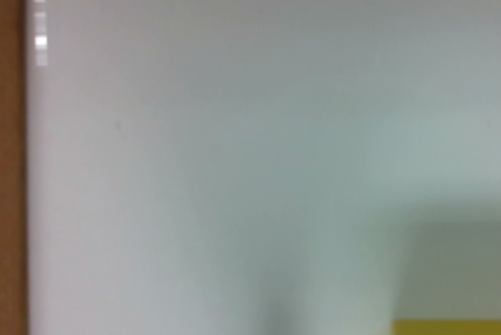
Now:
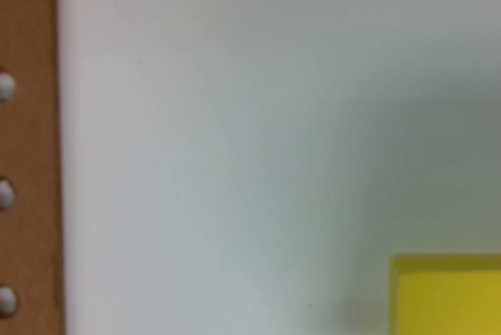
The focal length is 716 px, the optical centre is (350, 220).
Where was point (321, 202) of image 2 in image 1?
[319, 284]
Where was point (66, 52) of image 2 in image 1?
[35, 118]
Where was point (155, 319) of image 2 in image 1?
out of view
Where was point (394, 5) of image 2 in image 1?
[401, 67]
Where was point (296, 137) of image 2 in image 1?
[291, 211]
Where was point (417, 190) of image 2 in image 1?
[427, 272]
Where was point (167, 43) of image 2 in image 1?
[148, 107]
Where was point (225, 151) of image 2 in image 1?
[212, 227]
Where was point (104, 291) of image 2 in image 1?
out of view
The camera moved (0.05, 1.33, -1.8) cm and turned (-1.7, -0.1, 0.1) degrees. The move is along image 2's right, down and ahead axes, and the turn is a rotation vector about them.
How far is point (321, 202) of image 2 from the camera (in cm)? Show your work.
Match in image 1: (319, 284)
Lens distortion: small
Corrected for the turn = (319, 284) rotated by (1.7, 0.1, -0.1) degrees = (320, 263)
Parallax in y = 263 - 202 = 61 px
Pixels from centre = 263 - 220 = 43 px
Depth = (focal length * move down - pixels from centre * move ahead) / parallax = (716 * 1.33 - 43 * (-1.8)) / 61 = (952.28 - (-77.4)) / 61 = 1029.68 / 61 = 16.9 cm
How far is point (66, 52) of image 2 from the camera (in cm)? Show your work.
Match in image 1: (35, 118)
Lens distortion: small
Corrected for the turn = (35, 118) rotated by (1.7, 0.1, -0.1) degrees = (35, 97)
Parallax in y = 97 - 52 = 45 px
Pixels from centre = 97 - 220 = -123 px
Depth = (focal length * move down - pixels from centre * move ahead) / parallax = (716 * 1.33 - (-123) * (-1.8)) / 45 = (952.28 - 221.4) / 45 = 730.88 / 45 = 16.2 cm
